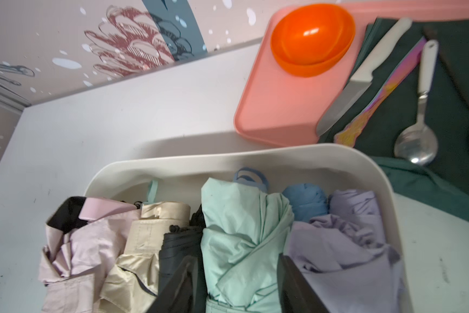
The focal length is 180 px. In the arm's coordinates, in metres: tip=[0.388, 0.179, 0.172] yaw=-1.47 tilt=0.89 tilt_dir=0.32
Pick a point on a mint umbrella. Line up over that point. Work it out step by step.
Mint umbrella: at (241, 225)
Where the gripper would land: (254, 258)
Gap right in the picture: about -0.010 m
Gap up in the picture: about 0.023 m
Picture right, in the arm's axes = (cos(yaw), sin(yaw)) = (cos(-1.47), sin(-1.47)) = (0.101, -0.995)
Picture up, in the arm's axes = (-sin(yaw), cos(yaw)) = (0.995, 0.101)
Move = gap right * picture right + gap up * picture up = -0.010 * (0.101, -0.995) + 0.023 * (0.995, 0.101) = (0.022, 0.012) m
New position = tip + move = (0.388, 0.179) + (0.022, 0.012) = (0.410, 0.191) m
Distance to move = sqrt(0.022^2 + 0.012^2) = 0.025 m
Lined up to begin with (within 0.02 m)? 0.025 >= 0.02, so no
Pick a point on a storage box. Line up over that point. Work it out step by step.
Storage box: at (227, 160)
Where the gripper would land: (254, 258)
Gap right in the picture: about -0.036 m
Gap up in the picture: about 0.095 m
Picture right, in the arm's axes = (cos(yaw), sin(yaw)) = (cos(-1.47), sin(-1.47)) = (0.101, -0.995)
Picture up, in the arm's axes = (-sin(yaw), cos(yaw)) = (0.995, 0.101)
Move = gap right * picture right + gap up * picture up = -0.036 * (0.101, -0.995) + 0.095 * (0.995, 0.101) = (0.091, 0.045) m
New position = tip + move = (0.388, 0.179) + (0.091, 0.045) = (0.479, 0.224) m
Distance to move = sqrt(0.091^2 + 0.045^2) = 0.102 m
Lined up to begin with (within 0.02 m)? 0.102 >= 0.02, so no
